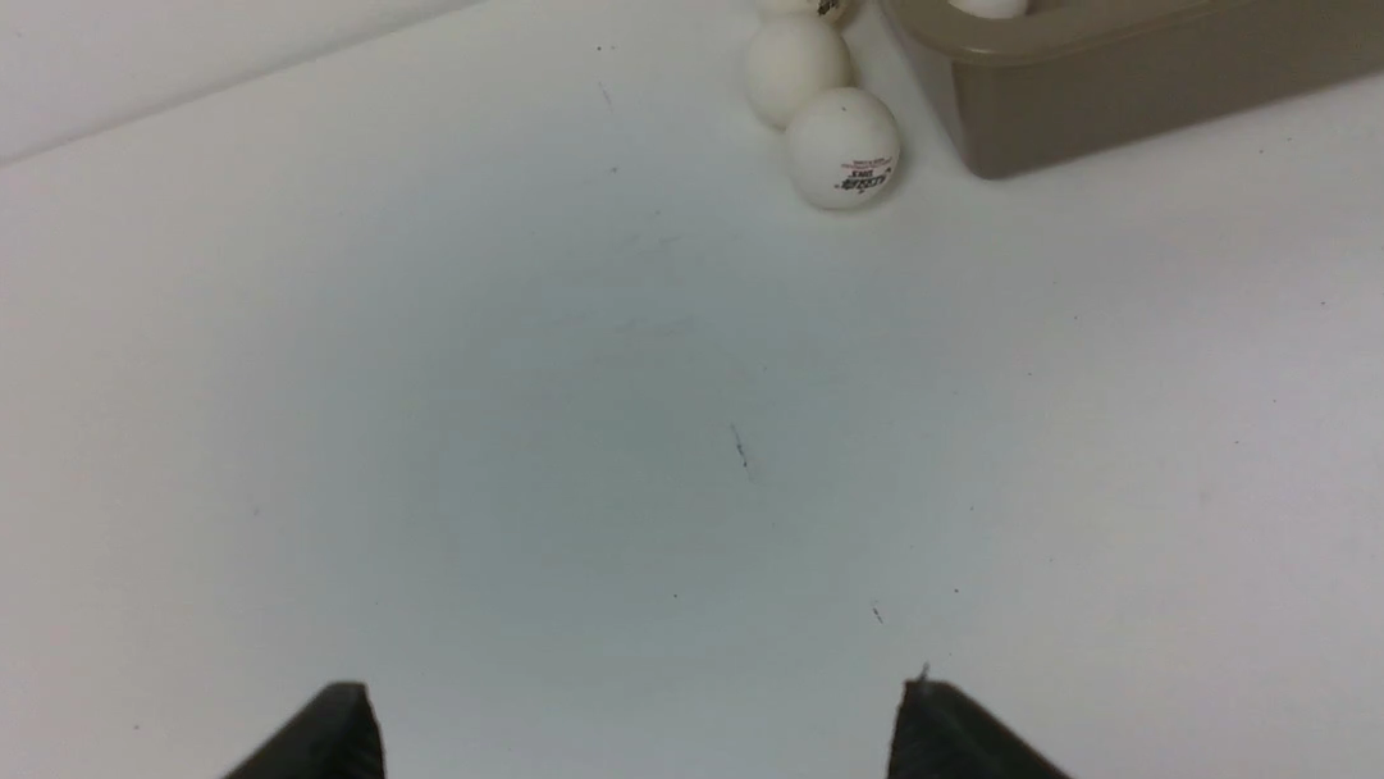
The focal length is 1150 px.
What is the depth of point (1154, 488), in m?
0.34
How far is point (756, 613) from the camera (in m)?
0.35
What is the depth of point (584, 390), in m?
0.40
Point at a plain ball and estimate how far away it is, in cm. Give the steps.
Location: (844, 130)
Edges: (835, 88), (852, 206)
Size in the image = sqrt((852 - 835)^2 + (206 - 88)^2) = 119 px
Actual size ≈ 4.1 cm
Depth = focal length * actual size / size in the image = 1150 * 4.1 / 119 = 39.6 cm
